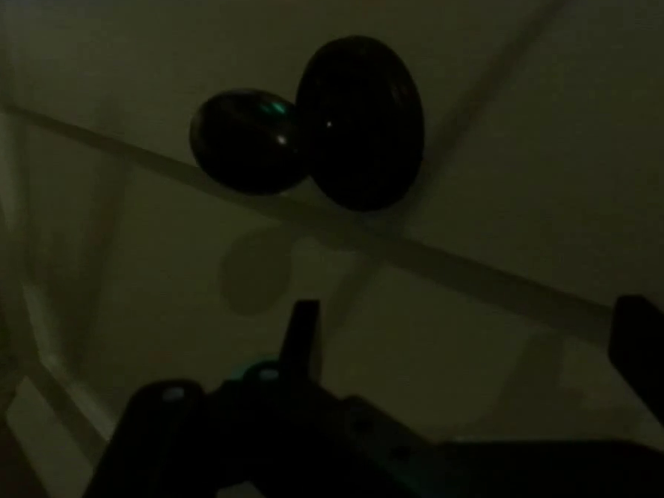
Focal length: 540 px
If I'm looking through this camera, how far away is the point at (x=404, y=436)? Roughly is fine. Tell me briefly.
About 9 centimetres from the camera.
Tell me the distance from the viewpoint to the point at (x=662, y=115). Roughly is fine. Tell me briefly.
The point at (x=662, y=115) sits about 14 centimetres away.
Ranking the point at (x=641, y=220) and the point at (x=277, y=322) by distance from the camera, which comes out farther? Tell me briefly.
Probably the point at (x=277, y=322).
